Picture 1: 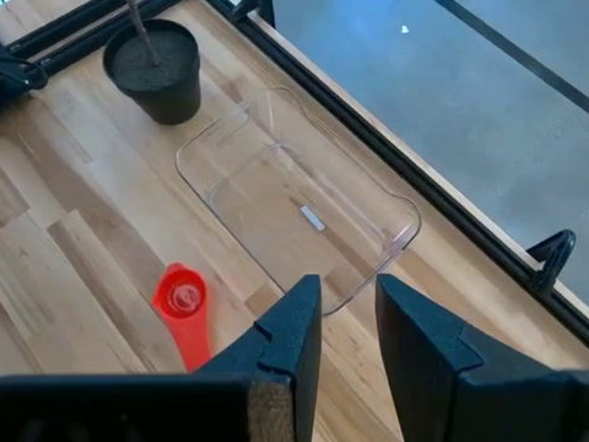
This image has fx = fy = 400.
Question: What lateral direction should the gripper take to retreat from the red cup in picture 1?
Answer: right

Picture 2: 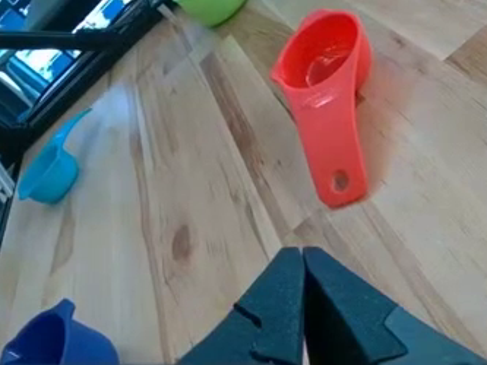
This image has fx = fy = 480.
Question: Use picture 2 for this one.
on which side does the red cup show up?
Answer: right

